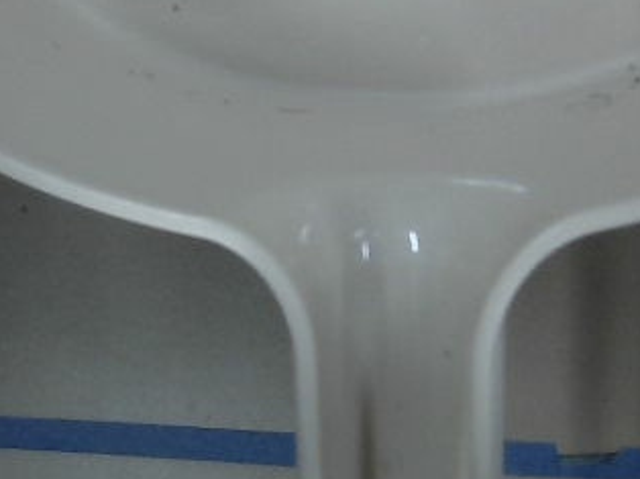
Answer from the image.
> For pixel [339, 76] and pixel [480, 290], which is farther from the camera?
pixel [339, 76]
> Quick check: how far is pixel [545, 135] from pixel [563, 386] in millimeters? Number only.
90
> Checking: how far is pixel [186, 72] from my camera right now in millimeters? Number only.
192
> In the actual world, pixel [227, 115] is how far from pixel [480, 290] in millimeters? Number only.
64
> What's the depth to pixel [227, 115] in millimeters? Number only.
183
